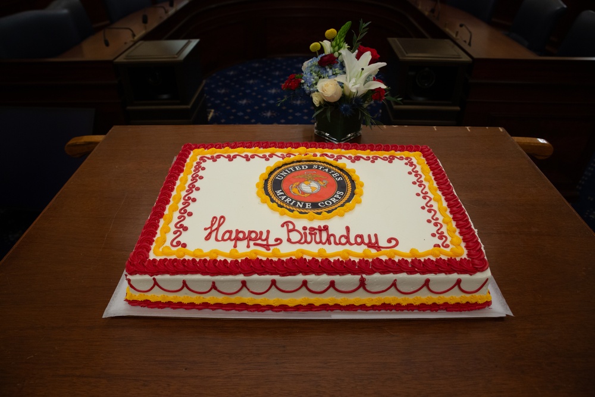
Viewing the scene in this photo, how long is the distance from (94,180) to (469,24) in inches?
115

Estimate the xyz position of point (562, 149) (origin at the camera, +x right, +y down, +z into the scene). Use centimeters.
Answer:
(176, -32, 260)

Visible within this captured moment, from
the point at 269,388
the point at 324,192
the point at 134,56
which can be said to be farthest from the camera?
the point at 134,56

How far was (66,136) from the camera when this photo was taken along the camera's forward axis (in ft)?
6.32

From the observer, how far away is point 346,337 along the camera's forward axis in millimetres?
899

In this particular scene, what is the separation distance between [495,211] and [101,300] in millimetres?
1177

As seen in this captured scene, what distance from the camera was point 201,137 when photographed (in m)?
1.65

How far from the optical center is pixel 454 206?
108 cm

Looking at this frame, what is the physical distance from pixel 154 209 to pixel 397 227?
66cm

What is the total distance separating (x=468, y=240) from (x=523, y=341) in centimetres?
25

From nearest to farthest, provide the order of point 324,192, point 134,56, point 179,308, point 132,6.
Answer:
point 179,308 → point 324,192 → point 134,56 → point 132,6

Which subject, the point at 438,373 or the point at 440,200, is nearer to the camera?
the point at 438,373

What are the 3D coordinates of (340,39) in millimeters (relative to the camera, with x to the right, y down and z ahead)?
(160, -588, 1451)

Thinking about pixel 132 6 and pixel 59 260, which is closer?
pixel 59 260

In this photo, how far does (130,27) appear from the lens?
118 inches

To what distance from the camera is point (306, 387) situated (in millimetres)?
797

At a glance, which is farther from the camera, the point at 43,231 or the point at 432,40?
the point at 432,40

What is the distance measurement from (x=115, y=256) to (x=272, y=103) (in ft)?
10.1

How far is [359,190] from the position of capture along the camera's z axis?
44.5 inches

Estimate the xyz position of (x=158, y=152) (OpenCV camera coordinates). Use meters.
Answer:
(-0.55, -0.18, 1.55)

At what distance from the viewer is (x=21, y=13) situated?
244 cm

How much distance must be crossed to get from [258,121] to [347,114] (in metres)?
2.33

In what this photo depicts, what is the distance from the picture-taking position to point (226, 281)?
912mm
